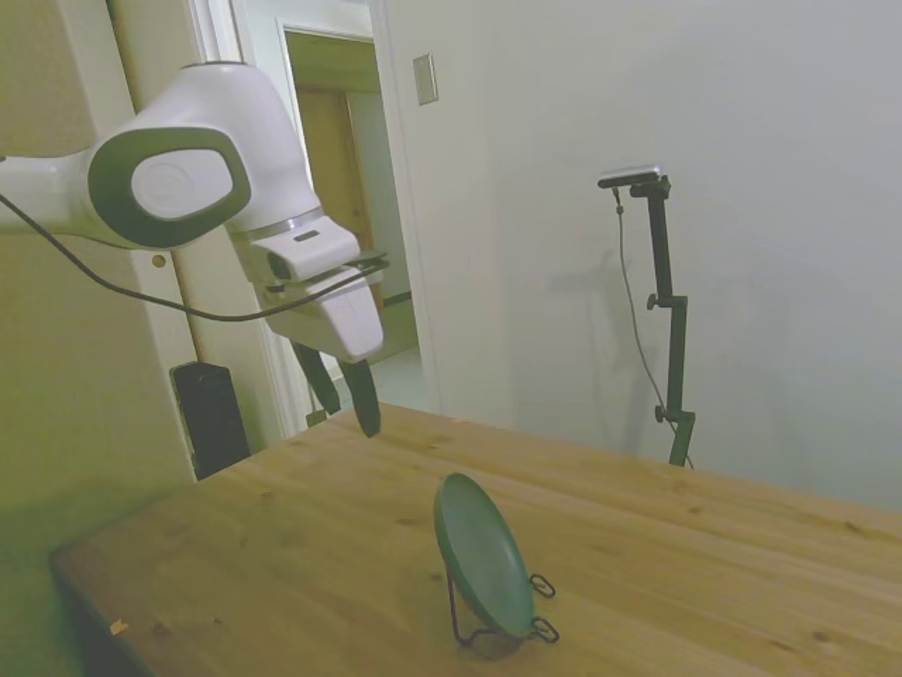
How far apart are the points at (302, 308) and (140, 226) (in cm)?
15.4
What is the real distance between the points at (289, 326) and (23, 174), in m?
0.245
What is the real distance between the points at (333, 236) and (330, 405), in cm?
21.9
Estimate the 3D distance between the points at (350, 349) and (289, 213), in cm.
12.7
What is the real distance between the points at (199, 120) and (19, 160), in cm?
15.8
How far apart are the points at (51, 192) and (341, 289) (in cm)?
25.3
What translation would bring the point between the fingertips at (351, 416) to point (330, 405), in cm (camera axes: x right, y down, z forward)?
-2.8, -0.9, 2.7
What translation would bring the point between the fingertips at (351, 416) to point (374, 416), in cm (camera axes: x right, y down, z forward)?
3.0, -0.6, -4.2
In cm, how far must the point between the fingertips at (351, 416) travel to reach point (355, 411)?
5.4
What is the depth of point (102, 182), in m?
0.387
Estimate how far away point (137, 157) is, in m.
0.386
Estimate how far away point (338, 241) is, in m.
0.463
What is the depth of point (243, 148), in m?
0.436
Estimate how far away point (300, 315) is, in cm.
52.1
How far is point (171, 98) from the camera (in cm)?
42.2
